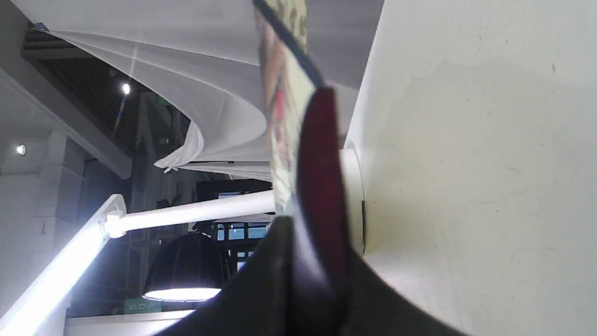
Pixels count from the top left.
Which of the surface at x=520, y=72 or the surface at x=237, y=138 is the shorter distance from the camera? Reply in plain English.
Answer:
Should be the surface at x=520, y=72.
Determine the distance from the surface at x=72, y=272 to the surface at x=75, y=114. Measure in cm. Reply in plain English.
Answer:
About 481.3 cm.
Please report the distance between the lens and the surface at x=55, y=91. Measure in cm. Reply in plain English.
Answer:
The depth is 423.8 cm.
How far away does the surface at x=47, y=274 sit from the point where this was shot, in cm? Reply in plain English.
Answer:
That's 42.7 cm.
